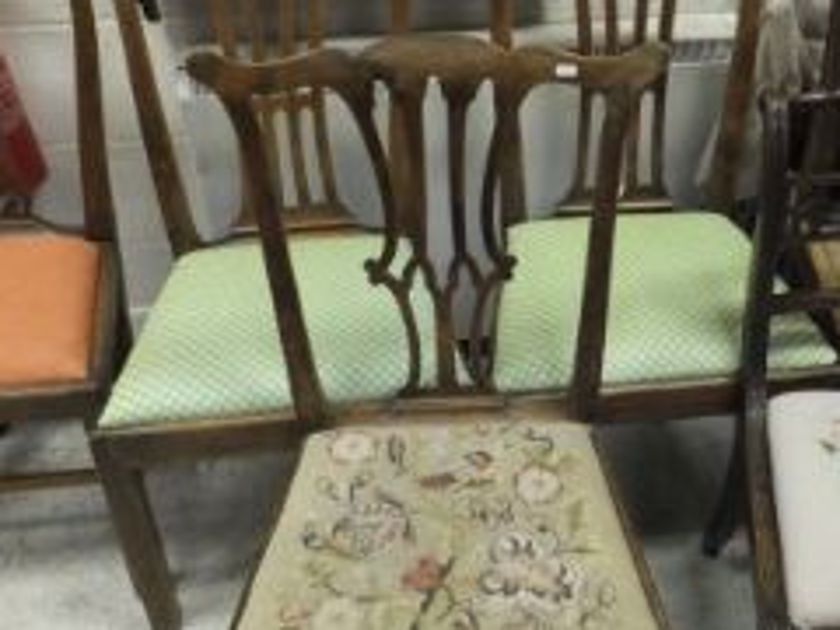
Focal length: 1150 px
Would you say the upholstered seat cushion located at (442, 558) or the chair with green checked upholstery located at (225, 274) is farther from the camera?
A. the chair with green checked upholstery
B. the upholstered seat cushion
A
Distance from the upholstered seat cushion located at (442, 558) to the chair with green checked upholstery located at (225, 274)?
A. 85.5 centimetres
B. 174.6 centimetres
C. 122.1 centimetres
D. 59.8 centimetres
D
